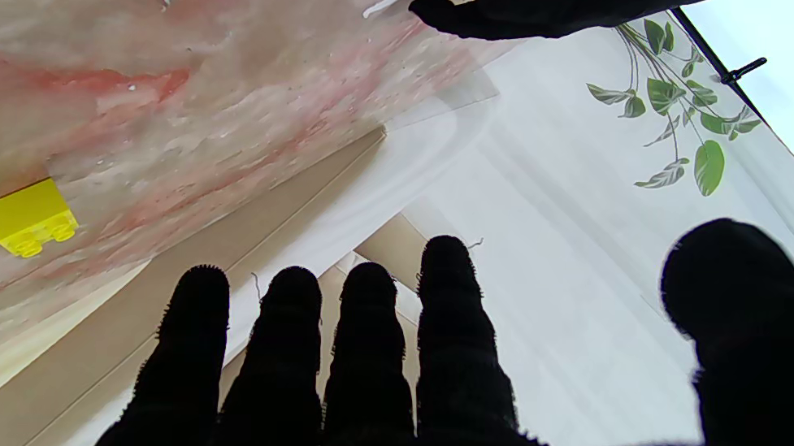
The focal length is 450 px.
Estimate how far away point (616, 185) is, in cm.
76.9
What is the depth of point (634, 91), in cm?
86.5
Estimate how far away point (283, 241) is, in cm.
55.4
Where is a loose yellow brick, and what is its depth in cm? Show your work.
Location: (27, 216)
Opposite edges: (15, 190), (42, 245)
Size in pixels = √((42 − 15)² + (245 − 190)²) = 61 px
Physical size ≈ 3.0 cm
Distance = focal length × physical size ÷ size in pixels = 450 × 3.0 ÷ 61 = 22.1 cm
